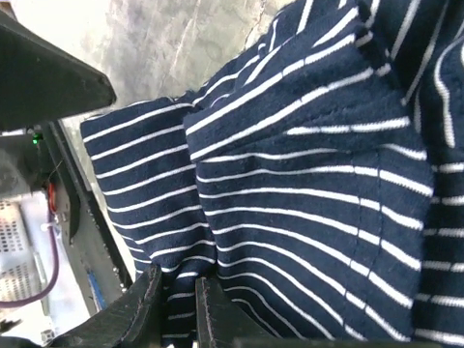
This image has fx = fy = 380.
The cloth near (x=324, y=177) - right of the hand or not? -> Yes
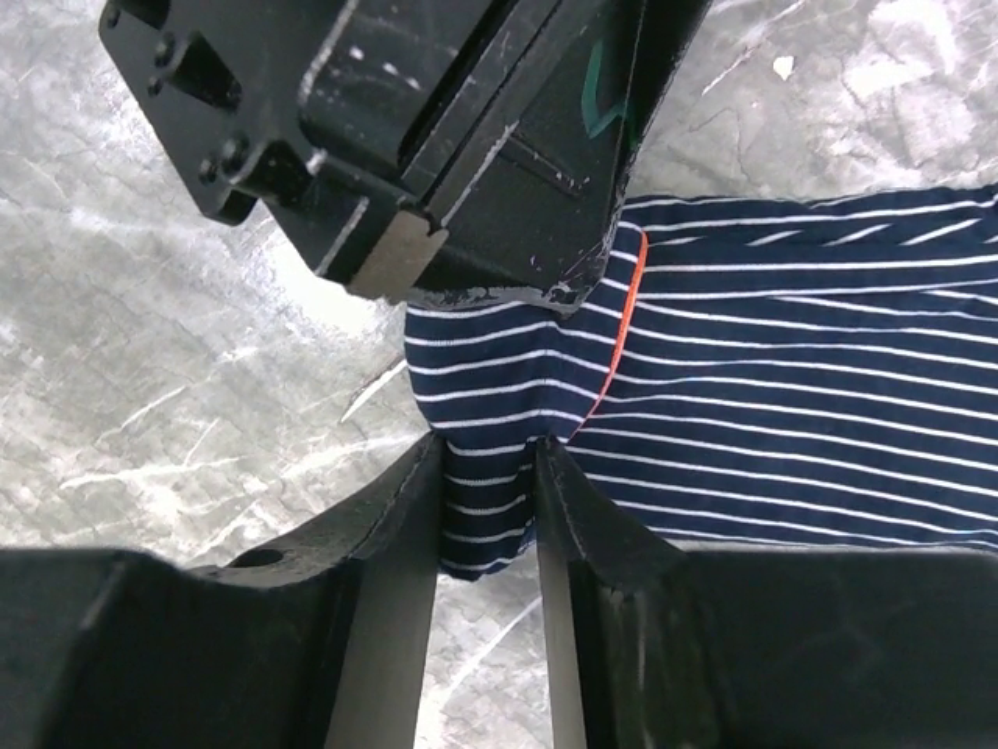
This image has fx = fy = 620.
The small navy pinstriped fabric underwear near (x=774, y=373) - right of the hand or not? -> Yes
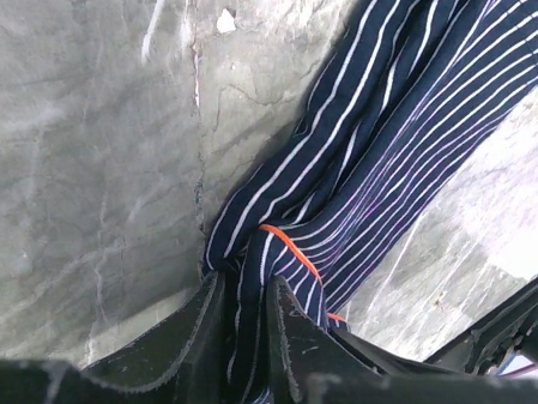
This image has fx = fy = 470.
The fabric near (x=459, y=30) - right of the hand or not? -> Yes
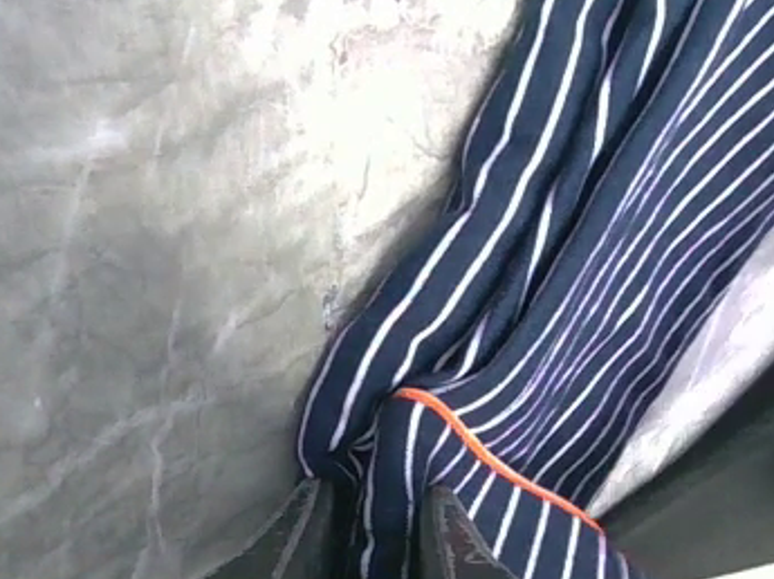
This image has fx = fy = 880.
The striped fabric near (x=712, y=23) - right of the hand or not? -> Yes
